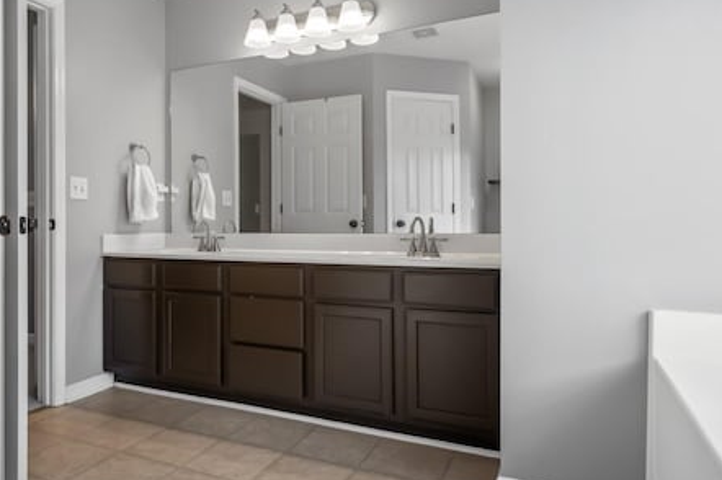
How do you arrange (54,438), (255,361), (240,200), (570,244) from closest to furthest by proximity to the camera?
1. (570,244)
2. (54,438)
3. (255,361)
4. (240,200)

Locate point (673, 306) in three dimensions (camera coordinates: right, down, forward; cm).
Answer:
(94, 20, 176)

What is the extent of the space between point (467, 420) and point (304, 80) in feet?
6.64

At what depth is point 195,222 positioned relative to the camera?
11.0 ft

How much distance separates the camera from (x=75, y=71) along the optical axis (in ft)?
9.05

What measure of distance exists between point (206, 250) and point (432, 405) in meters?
1.66

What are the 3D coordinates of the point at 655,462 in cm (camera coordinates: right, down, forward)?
(76, 58, 153)

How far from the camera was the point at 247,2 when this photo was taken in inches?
126

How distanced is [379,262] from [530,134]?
876mm

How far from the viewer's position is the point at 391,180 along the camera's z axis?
2.93 meters

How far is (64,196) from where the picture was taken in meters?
2.70

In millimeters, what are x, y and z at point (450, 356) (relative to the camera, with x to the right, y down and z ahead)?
(365, 491, 2340)

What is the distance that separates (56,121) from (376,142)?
1728 millimetres

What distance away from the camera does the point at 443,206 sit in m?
2.83

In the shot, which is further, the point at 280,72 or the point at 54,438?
the point at 280,72

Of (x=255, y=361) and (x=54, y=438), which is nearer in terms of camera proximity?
(x=54, y=438)

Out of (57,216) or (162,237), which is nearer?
(57,216)

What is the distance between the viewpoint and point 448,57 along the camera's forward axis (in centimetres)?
282

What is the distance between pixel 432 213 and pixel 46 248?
205 cm

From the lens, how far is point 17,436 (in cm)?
159

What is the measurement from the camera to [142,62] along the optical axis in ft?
10.6

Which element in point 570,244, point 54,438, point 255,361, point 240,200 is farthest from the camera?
point 240,200

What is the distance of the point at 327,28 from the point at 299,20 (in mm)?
237
